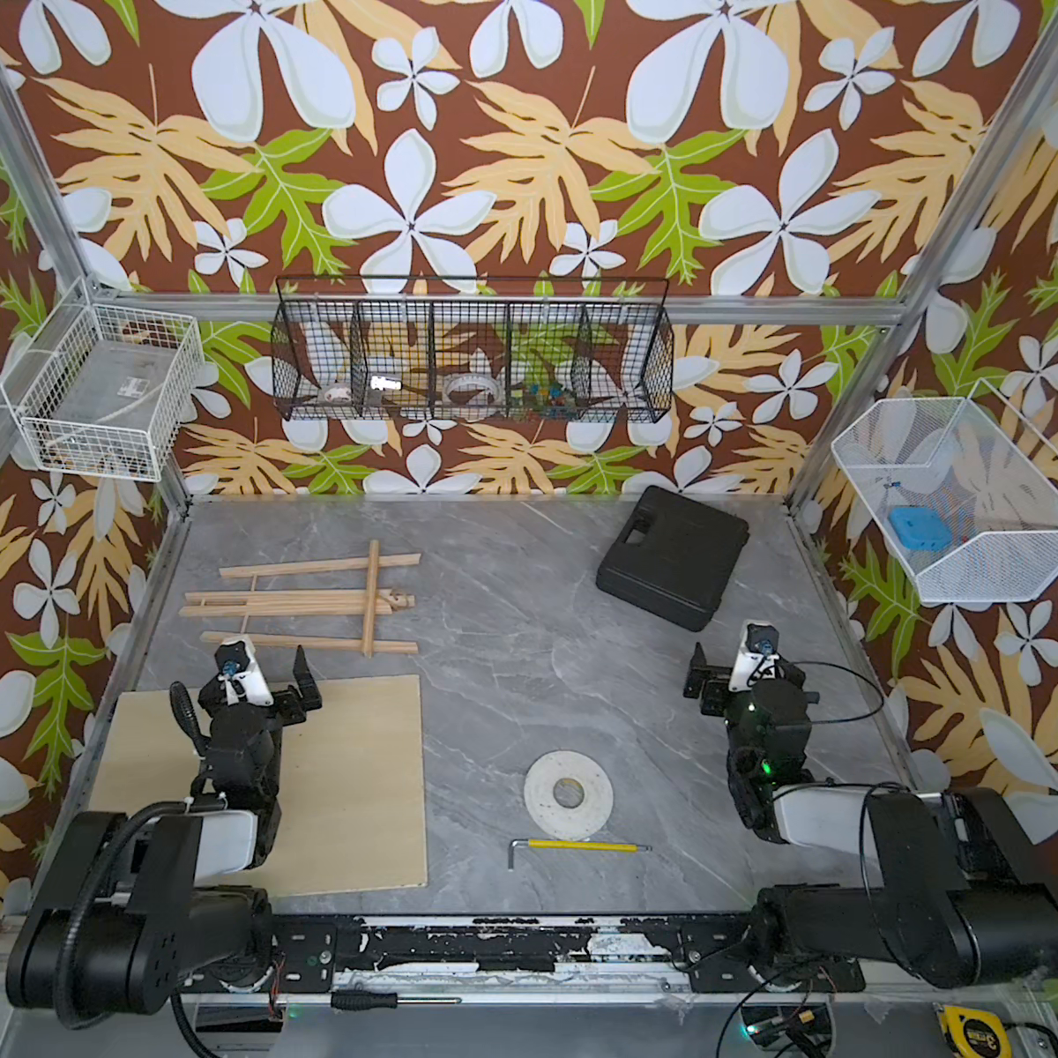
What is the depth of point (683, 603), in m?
1.007
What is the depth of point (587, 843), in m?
0.844
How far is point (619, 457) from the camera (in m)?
1.204
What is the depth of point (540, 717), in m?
0.955
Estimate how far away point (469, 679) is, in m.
0.994
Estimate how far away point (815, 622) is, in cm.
107.2
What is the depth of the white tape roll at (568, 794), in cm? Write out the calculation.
True size: about 12.3 cm
Endpoints: (536, 826), (599, 763)
Size in the image = sqrt((599 - 536)^2 + (826 - 763)^2) = 89 px
Focal length: about 650 px
Distance = focal length * true size / size in the image = 650 * 12.3 / 89 = 89.8 cm
